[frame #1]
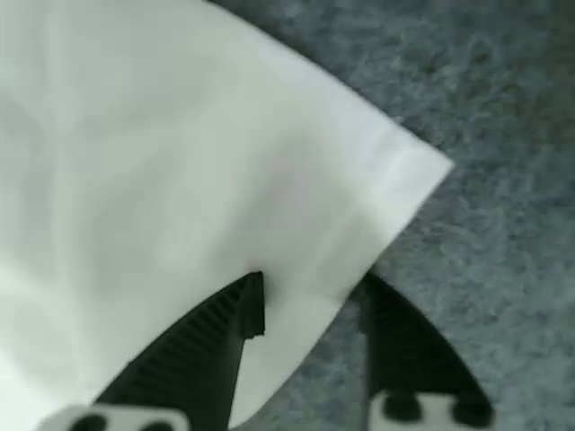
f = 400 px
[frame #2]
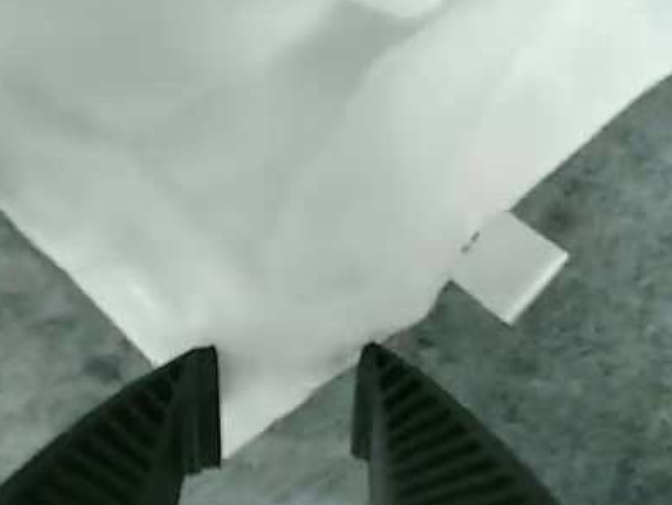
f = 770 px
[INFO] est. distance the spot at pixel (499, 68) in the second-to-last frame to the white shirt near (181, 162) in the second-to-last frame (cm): 9
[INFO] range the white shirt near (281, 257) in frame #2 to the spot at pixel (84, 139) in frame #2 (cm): 4
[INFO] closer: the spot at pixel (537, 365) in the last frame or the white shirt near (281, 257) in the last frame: white shirt near (281, 257) in the last frame
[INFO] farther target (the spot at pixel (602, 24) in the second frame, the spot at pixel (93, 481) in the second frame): spot at pixel (602, 24) in the second frame
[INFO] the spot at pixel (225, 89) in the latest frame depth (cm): 13
